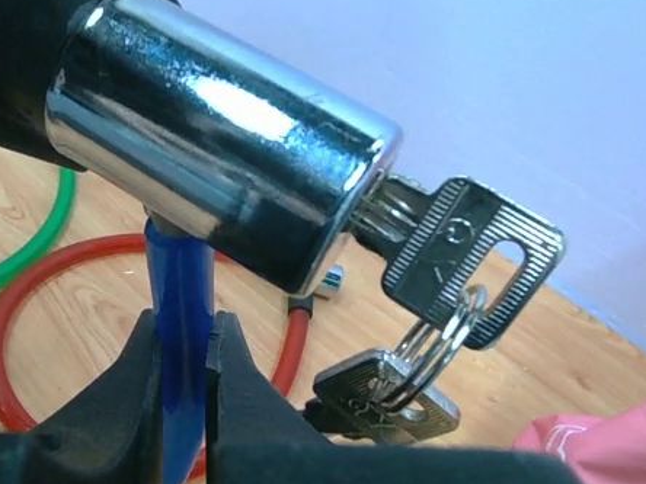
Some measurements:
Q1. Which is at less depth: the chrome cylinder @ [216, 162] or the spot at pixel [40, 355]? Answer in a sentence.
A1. From the camera's viewpoint, the closer of the chrome cylinder @ [216, 162] and the spot at pixel [40, 355] is the chrome cylinder @ [216, 162].

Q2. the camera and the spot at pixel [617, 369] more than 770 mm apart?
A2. No

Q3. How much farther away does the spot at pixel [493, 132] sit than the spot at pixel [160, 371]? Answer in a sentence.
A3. Taking the spot at pixel [160, 371] as the reference, the spot at pixel [493, 132] is farther away by 473 mm.

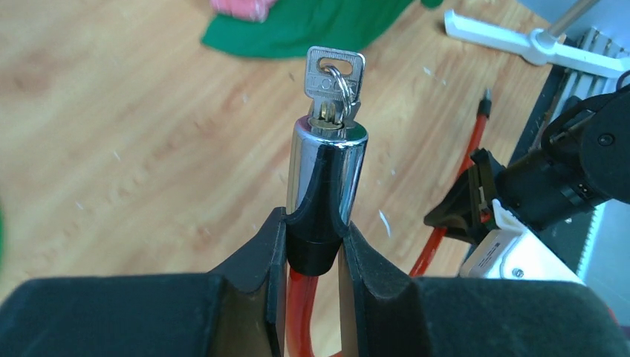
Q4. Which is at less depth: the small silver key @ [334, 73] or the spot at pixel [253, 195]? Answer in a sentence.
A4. From the camera's viewpoint, the closer of the small silver key @ [334, 73] and the spot at pixel [253, 195] is the small silver key @ [334, 73].

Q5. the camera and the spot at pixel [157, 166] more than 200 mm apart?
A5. Yes

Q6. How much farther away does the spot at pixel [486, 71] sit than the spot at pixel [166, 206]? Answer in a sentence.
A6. Taking the spot at pixel [166, 206] as the reference, the spot at pixel [486, 71] is farther away by 178 mm.

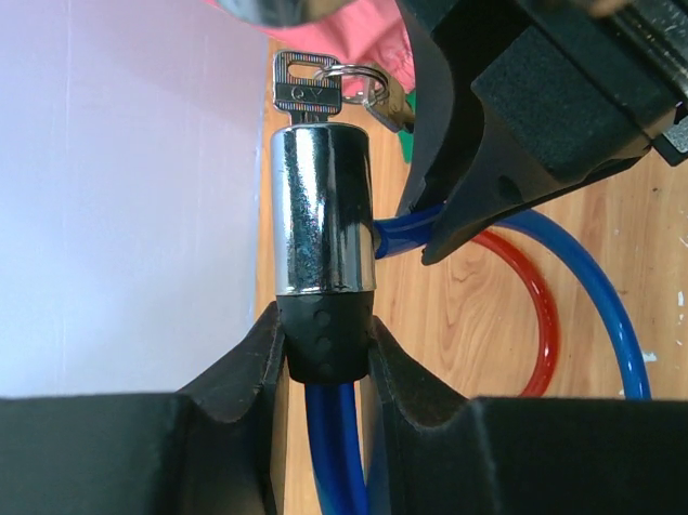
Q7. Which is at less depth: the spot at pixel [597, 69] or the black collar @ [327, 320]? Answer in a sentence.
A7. From the camera's viewpoint, the closer of the spot at pixel [597, 69] and the black collar @ [327, 320] is the spot at pixel [597, 69].

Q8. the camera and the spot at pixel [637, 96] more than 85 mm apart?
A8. No

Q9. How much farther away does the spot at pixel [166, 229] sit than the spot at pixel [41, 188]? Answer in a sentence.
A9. Taking the spot at pixel [41, 188] as the reference, the spot at pixel [166, 229] is farther away by 88 mm.

